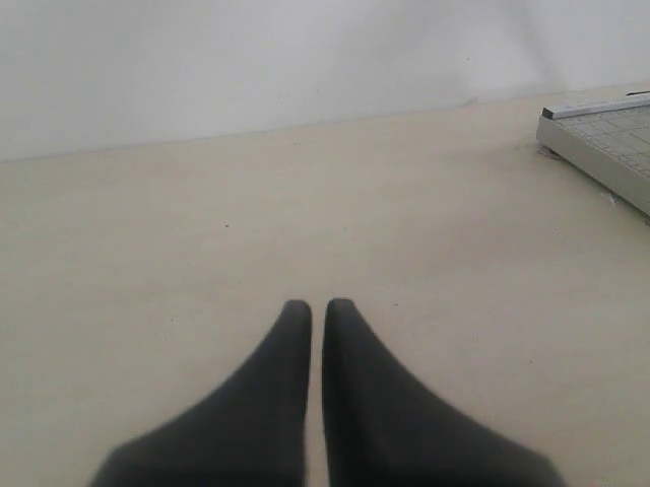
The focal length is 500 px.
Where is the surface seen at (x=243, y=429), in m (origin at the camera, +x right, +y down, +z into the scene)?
(-0.010, 0.026, 0.062)

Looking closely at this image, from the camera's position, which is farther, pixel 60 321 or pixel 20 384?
pixel 60 321

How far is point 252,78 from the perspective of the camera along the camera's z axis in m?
0.625

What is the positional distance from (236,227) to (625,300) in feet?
1.069

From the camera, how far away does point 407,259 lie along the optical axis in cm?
42.5

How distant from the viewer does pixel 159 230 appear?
0.475 m

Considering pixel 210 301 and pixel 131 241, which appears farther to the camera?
pixel 131 241

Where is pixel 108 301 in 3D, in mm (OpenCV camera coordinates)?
(-168, 64, 394)

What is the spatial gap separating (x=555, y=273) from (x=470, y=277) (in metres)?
0.067

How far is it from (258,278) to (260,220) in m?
0.087

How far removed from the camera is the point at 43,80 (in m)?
0.573

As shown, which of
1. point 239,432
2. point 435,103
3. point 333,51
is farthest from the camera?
point 435,103

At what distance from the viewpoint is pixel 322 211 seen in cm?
49.2

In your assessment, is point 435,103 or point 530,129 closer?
point 530,129

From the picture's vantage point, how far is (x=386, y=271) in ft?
1.350

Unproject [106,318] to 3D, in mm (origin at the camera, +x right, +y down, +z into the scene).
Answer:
(-163, 73, 379)

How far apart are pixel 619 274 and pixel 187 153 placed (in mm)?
471

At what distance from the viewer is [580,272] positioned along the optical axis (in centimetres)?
40.2

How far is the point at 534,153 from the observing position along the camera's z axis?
1.896 feet

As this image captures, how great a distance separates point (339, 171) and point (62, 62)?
1.100 ft

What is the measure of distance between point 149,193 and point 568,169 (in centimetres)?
44.9

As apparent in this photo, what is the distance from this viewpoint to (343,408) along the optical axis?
7.8 cm

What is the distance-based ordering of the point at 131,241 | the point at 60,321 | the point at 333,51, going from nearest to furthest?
1. the point at 60,321
2. the point at 131,241
3. the point at 333,51
